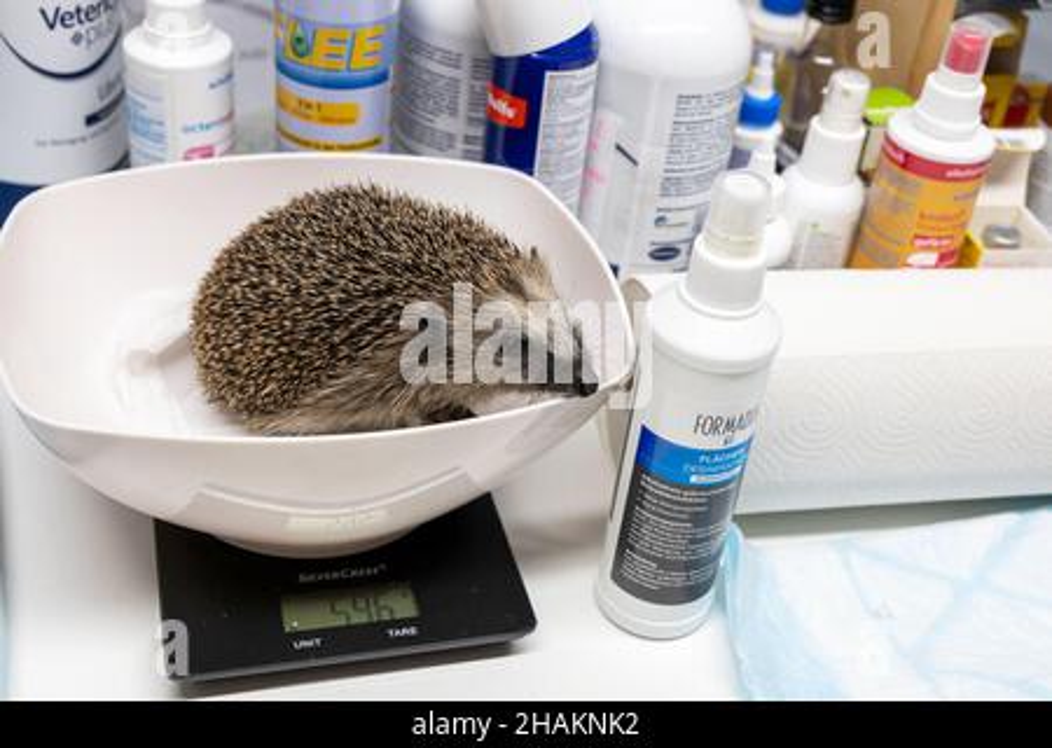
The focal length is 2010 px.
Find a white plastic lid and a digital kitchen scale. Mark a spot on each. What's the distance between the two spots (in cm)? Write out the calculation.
White plastic lid: pixel (730, 248), depth: about 80.1 cm
Digital kitchen scale: pixel (337, 599), depth: about 87.0 cm
Gap in the image plane: about 22.0 cm
Depth gap = 87.0 - 80.1 = 6.9 cm
Straight-line distance = sqrt(gap in the image plane^2 + depth gap^2) = sqrt(22.0^2 + 6.9^2) = 23.1 cm
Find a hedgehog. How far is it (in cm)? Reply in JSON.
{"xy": [349, 316], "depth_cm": 86.0}
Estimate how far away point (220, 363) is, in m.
0.876
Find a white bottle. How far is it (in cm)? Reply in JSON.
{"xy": [690, 424], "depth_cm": 83.1}
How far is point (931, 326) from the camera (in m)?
0.931
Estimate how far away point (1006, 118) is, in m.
1.147
